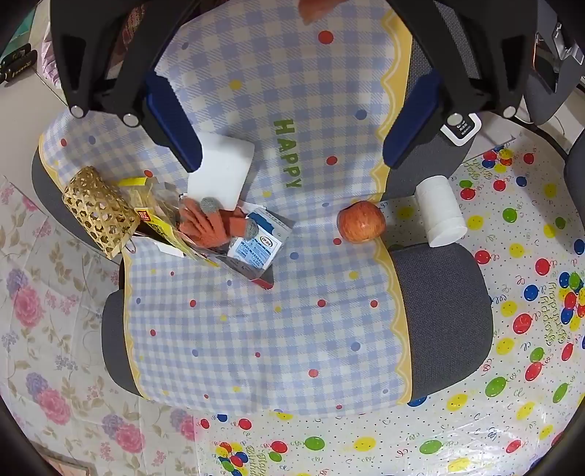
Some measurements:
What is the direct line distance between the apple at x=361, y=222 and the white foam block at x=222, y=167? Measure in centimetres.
22.8

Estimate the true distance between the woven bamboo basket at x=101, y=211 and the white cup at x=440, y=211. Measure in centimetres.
51.4

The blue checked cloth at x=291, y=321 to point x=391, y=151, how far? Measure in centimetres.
30.5

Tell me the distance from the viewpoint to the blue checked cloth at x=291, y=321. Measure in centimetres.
33.5

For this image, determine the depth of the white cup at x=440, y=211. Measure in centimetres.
30.3

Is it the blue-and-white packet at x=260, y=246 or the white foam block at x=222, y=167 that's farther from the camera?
blue-and-white packet

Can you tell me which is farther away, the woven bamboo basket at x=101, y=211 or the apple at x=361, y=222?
apple

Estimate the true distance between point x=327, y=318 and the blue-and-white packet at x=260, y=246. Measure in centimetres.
15.2

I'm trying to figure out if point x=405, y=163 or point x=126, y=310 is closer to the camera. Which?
point x=405, y=163

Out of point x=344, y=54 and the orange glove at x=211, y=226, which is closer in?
point x=344, y=54

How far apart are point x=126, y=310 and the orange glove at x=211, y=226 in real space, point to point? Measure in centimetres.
35.2

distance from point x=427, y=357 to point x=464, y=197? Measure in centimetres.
42.0

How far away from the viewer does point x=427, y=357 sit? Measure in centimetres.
27.3

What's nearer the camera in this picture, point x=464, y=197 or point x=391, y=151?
point x=391, y=151

